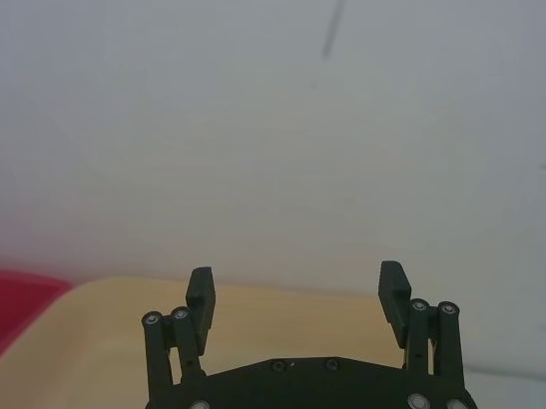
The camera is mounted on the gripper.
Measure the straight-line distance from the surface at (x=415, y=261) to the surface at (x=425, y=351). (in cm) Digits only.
27.3

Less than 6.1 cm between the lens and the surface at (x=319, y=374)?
No

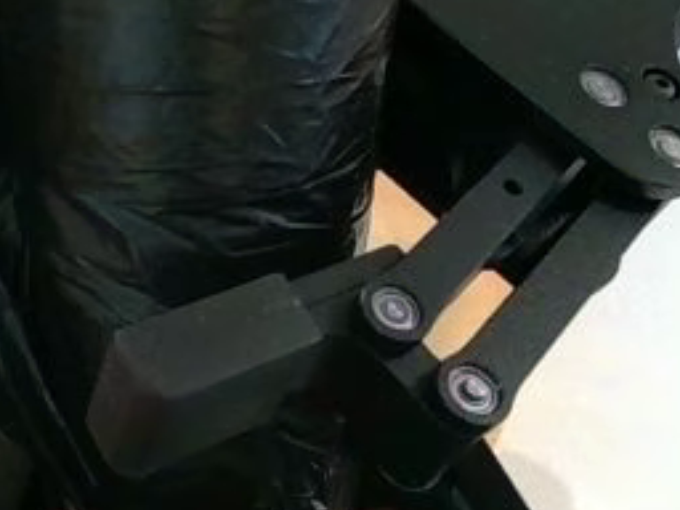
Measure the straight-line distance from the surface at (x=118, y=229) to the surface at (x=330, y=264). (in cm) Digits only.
2.4

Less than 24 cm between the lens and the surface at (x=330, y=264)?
Yes

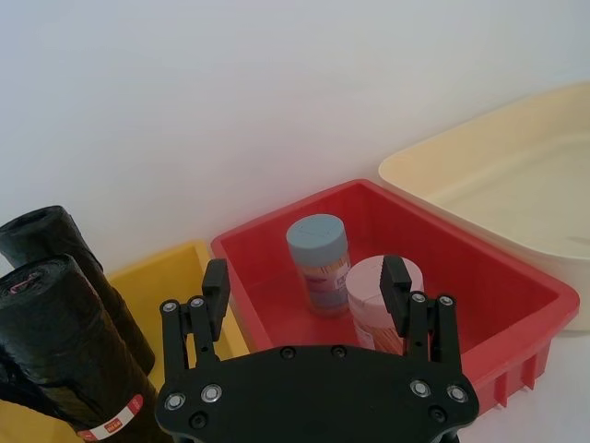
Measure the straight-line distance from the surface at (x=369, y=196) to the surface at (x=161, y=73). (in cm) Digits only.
23.3

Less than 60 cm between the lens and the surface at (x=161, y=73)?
Yes

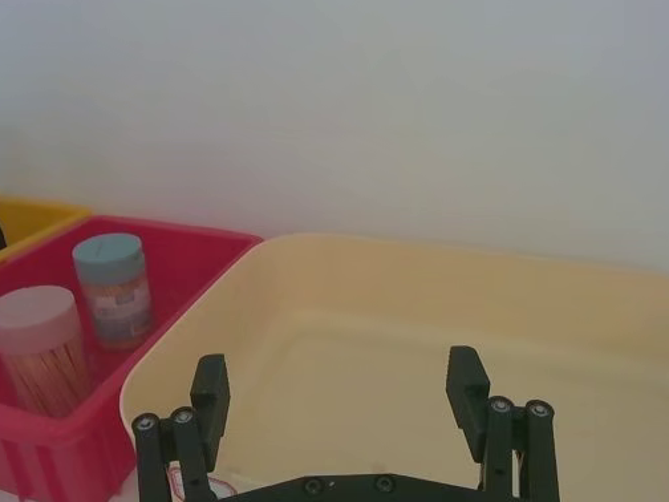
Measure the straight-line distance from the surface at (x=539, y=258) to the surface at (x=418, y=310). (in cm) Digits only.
9.9

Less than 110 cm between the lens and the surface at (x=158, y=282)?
Yes

